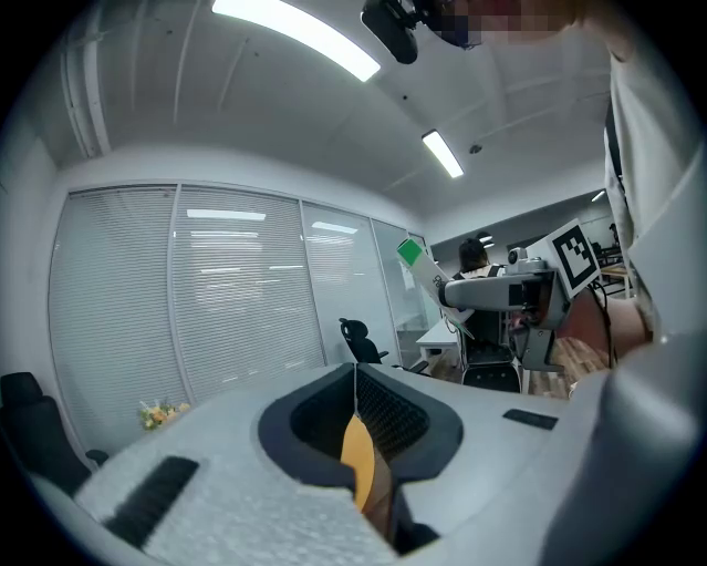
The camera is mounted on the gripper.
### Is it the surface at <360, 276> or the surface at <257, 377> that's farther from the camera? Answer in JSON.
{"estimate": "surface at <360, 276>"}

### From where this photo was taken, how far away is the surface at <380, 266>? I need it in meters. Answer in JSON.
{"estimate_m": 2.20}

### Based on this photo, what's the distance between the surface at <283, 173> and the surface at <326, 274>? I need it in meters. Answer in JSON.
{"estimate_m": 1.14}

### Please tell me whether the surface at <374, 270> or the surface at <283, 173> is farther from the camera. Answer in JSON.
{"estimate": "surface at <374, 270>"}

